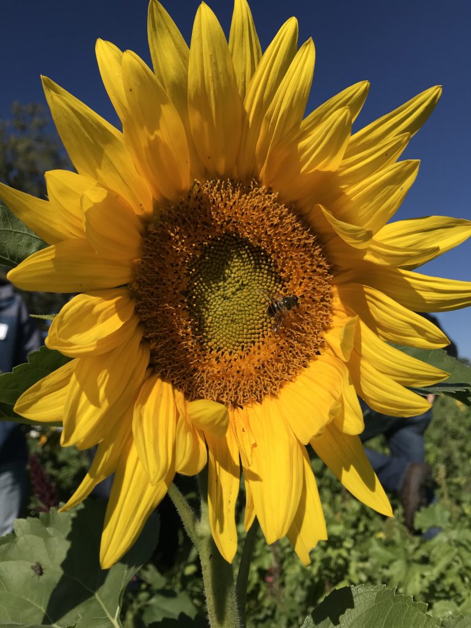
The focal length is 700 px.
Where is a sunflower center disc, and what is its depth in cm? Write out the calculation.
Position in the image: (231, 293)
Edges: (225, 182), (238, 404)
Span in pixels = sqrt((238 - 225)**2 + (404 - 182)**2) = 222 px
Actual span ~ 11.8 cm
Distance from the camera = focal length * actual span / span in pixels = 700 * 11.8 / 222 = 37.2 cm
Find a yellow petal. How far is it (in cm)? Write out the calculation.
Position in the image: (265, 92)
Edges: (238, 172), (290, 18)
Span in pixels = sqrt((290 - 238)**2 + (172 - 18)**2) = 163 px
Actual span ~ 7.5 cm
Distance from the camera = focal length * actual span / span in pixels = 700 * 7.5 / 163 = 32.2 cm
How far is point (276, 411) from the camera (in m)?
0.351
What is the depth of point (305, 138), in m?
0.331
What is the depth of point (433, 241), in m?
0.321
